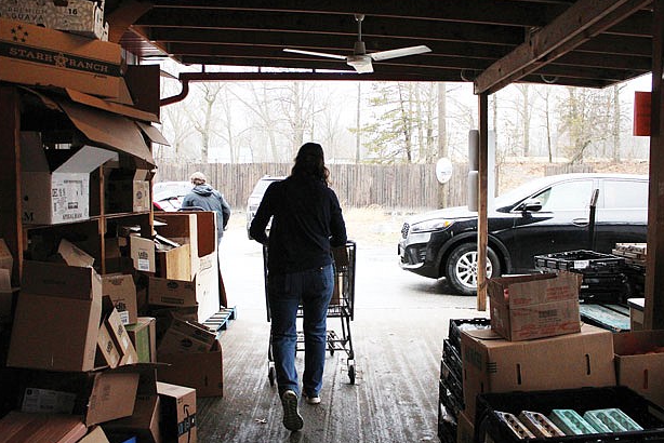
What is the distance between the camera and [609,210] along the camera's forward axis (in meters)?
7.85

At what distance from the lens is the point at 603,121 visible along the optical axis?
65.5ft

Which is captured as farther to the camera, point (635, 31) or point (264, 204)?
point (635, 31)

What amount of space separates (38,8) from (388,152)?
18.1m

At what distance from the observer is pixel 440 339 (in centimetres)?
585

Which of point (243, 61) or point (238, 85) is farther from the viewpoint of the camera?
point (238, 85)

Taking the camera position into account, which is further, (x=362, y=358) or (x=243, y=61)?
(x=243, y=61)

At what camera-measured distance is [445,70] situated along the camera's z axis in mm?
7298

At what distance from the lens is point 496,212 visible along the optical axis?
7.97 m

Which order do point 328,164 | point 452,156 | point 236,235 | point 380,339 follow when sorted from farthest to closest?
point 452,156 > point 328,164 > point 236,235 > point 380,339

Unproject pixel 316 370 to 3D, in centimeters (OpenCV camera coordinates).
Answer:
(-10, 98, 407)

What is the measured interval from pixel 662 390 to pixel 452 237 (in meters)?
5.25

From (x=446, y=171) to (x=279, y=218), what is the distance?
10121 millimetres

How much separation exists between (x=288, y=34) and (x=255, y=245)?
766 cm

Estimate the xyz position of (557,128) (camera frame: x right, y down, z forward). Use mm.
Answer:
(8157, -3385, 22222)

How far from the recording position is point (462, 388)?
2.91 meters

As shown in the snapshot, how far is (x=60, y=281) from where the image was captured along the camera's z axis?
9.02ft

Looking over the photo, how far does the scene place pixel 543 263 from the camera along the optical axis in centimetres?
518

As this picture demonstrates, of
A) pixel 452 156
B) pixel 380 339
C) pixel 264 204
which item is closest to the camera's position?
pixel 264 204

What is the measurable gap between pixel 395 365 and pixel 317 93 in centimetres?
1896

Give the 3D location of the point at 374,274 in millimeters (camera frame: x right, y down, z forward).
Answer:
(676, 846, 9769)

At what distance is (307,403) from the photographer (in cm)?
415

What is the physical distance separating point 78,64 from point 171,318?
195 cm
